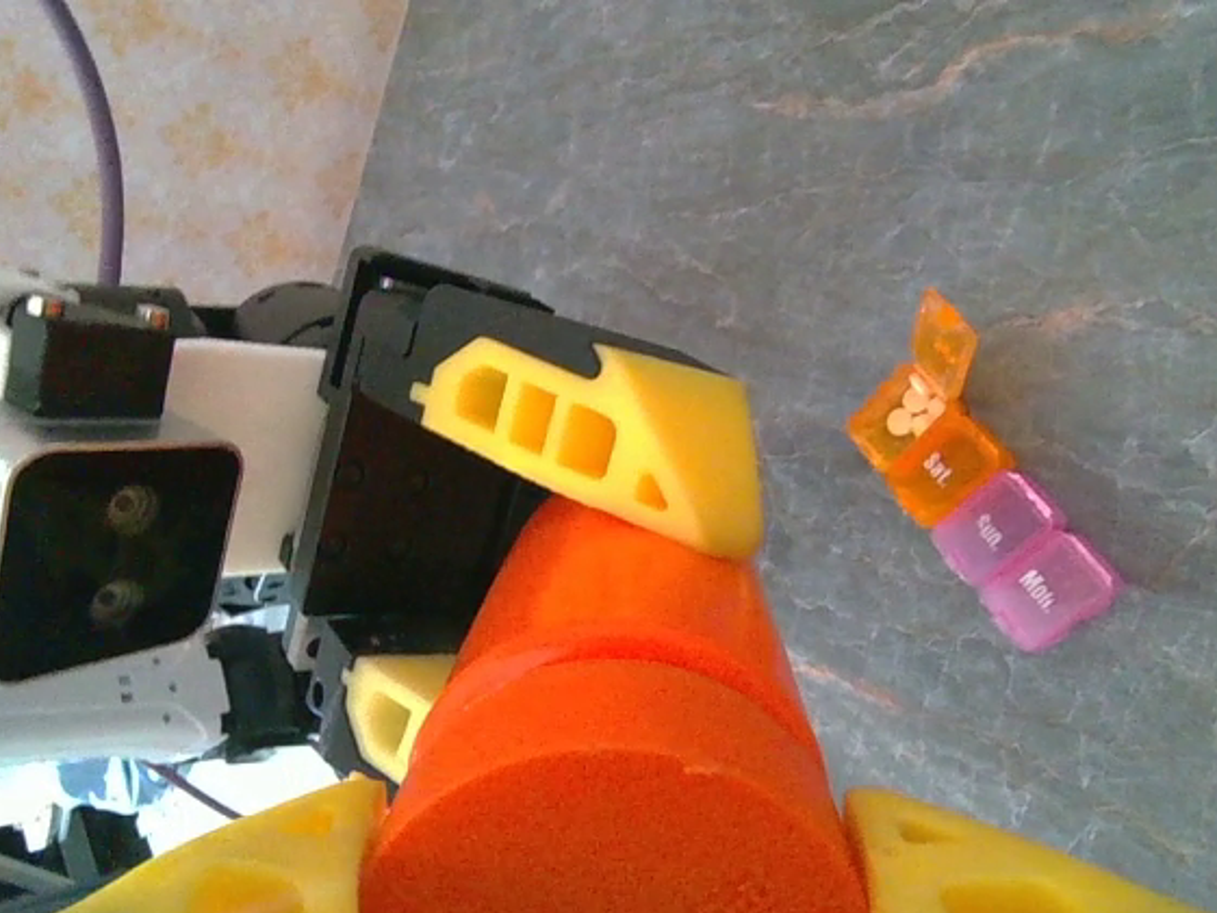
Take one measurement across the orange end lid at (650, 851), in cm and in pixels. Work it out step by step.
True span ~ 4.1 cm
Endpoints: (369, 851), (849, 851)
Span in pixels = 849 - 369 = 480 px
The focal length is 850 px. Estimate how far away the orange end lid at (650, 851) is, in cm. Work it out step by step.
Distance = focal length * true span / span in pixels = 850 * 4.1 / 480 = 7.3 cm
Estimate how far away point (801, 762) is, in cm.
8.1
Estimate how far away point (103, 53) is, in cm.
59.1
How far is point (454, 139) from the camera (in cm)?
58.0
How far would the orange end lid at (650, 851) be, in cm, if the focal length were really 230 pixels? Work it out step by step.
Distance = focal length * true span / span in pixels = 230 * 4.1 / 480 = 2.0 cm
